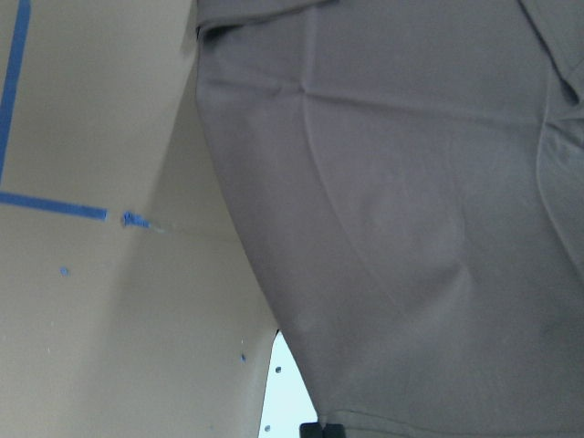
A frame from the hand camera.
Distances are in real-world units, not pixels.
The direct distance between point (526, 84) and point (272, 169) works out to 29.8 cm.
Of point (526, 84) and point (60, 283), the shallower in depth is point (60, 283).
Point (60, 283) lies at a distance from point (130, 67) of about 20.2 cm.
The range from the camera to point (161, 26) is 38.0 cm.
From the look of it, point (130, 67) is 37.8 cm from the camera.
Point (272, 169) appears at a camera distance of 36.8 cm.
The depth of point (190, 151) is 39.4 cm.
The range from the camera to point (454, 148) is 42.4 cm.
